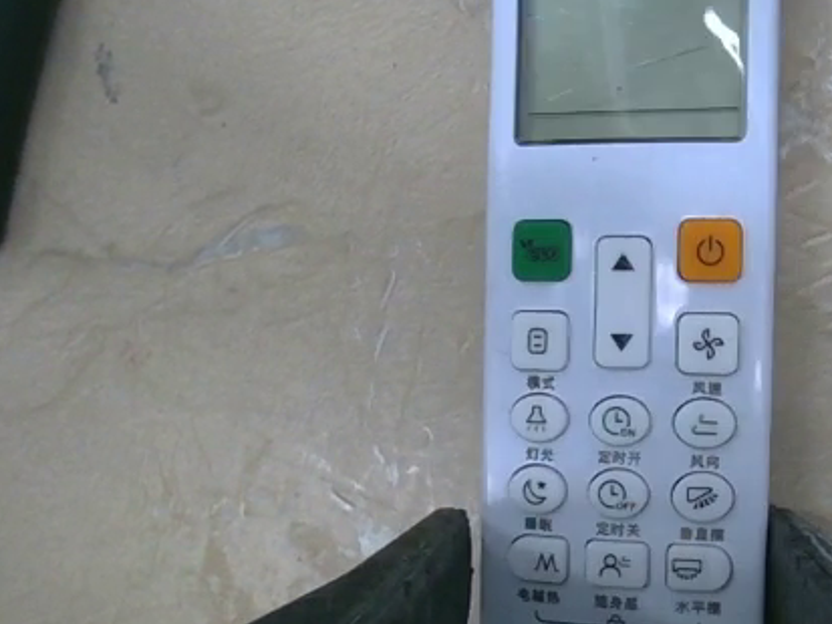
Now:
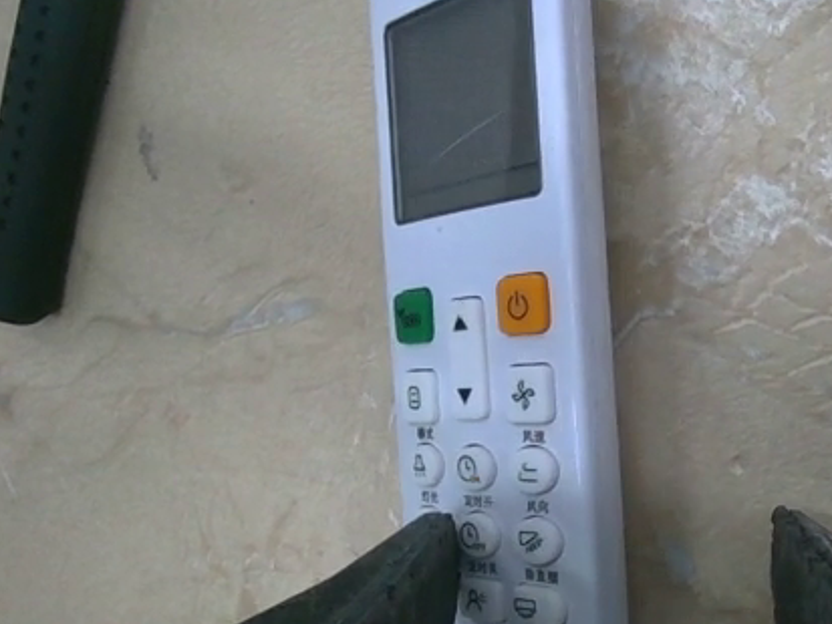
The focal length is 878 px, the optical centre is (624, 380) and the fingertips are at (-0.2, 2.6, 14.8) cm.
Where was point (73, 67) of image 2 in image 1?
out of view
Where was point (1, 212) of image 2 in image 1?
out of view
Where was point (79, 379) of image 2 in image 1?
[23, 317]
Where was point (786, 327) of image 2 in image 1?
[796, 244]
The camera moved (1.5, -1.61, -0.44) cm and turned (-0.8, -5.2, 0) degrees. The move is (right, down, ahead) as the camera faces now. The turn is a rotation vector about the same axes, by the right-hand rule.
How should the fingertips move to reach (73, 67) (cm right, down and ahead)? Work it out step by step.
Match in image 1: out of view, so can't triangulate
Estimated depth ≈ 18.9 cm
Right of the camera ≈ -12.0 cm
Down from the camera ≈ -6.8 cm
From the fingertips = (right, down, depth) - fingertips = (-12.0, -6.8, 18.9) - (-0.2, 2.6, 14.8) = (-11.8, -9.4, 4.1) cm
If I closed now, would that point be between the fingertips? no
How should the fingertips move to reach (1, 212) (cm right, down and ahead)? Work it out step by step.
Match in image 1: out of view, so can't triangulate
Estimated depth ≈ 19.2 cm
Right of the camera ≈ -13.8 cm
Down from the camera ≈ -3.7 cm
From the fingertips = (right, down, depth) - fingertips = (-13.8, -3.7, 19.2) - (-0.2, 2.6, 14.8) = (-13.6, -6.3, 4.4) cm
If I closed now, would that point be between the fingertips? no
